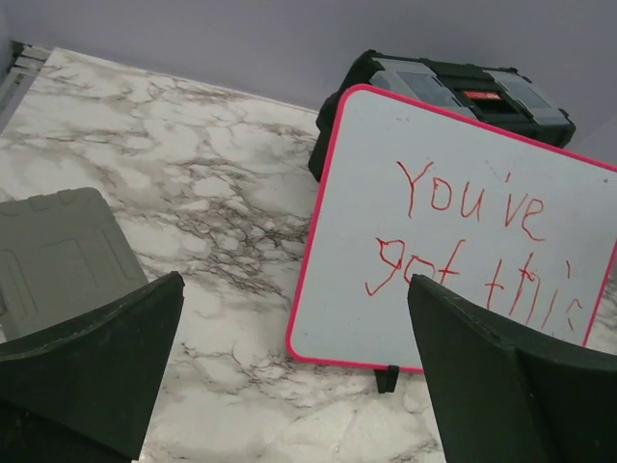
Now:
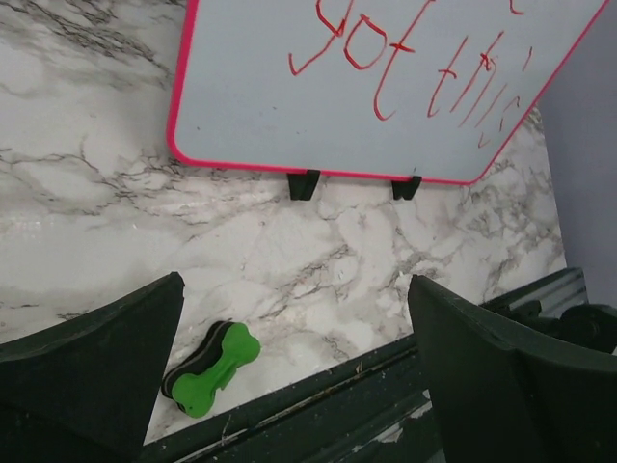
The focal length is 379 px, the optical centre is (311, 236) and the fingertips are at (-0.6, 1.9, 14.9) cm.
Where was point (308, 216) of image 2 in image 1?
[395, 408]
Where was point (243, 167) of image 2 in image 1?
[338, 363]
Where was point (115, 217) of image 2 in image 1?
[246, 397]
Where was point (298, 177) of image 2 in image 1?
[382, 372]
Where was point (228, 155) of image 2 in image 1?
[326, 353]
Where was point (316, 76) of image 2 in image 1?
[386, 295]
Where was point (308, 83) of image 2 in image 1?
[381, 300]
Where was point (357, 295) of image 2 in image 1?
out of view
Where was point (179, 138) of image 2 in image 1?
[293, 340]
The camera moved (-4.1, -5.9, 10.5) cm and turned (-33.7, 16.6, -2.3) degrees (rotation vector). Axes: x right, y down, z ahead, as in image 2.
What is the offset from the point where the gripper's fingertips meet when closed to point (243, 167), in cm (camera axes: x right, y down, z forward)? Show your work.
Same point in image 1: (338, 363)
Lens distortion: small
Corrected for the turn = (338, 363) rotated by (33.7, -16.6, 2.3) degrees = (223, 131)
Parallax in y = 131 − 167 = -36 px
Pixels from centre = 131 − 236 = -105 px
Depth = (focal length × move down − pixels from centre × move ahead) / parallax = (379 × (-5.9) − (-105) × 10.5) / (-36) = (-2236.1 − (-1102.5)) / (-36) = -1133.6 / (-36) = 31.5 cm
Right of the camera = (x − centre x) × depth / focal length = (243 − 311) × 31.5 / 379 = -5.7 cm
Down from the camera = (y − centre y) × depth / focal length = (167 − 236) × 31.5 / 379 = -5.7 cm
Offset = (right, down, depth) − fingertips = (-5.7, -5.7, 31.5) − (-0.6, 1.9, 14.9) = (-5.1, -7.6, 16.6) cm
Between the fingers? no
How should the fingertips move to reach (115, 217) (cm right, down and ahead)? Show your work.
Same point in image 1: (246, 397)
Lens distortion: small
Corrected for the turn = (246, 397) rotated by (33.7, -16.6, 2.3) degrees = (127, 162)
Parallax in y = 162 − 217 = -55 px
Pixels from centre = 162 − 236 = -74 px
Depth = (focal length × move down − pixels from centre × move ahead) / parallax = (379 × (-5.9) − (-74) × 10.5) / (-55) = (-2236.1 − (-777)) / (-55) = -1459.1 / (-55) = 26.5 cm
Right of the camera = (x − centre x) × depth / focal length = (115 − 311) × 26.5 / 379 = -13.7 cm
Down from the camera = (y − centre y) × depth / focal length = (217 − 236) × 26.5 / 379 = -1.3 cm
Offset = (right, down, depth) − fingertips = (-13.7, -1.3, 26.5) − (-0.6, 1.9, 14.9) = (-13.1, -3.2, 11.6) cm
Between the fingers? no
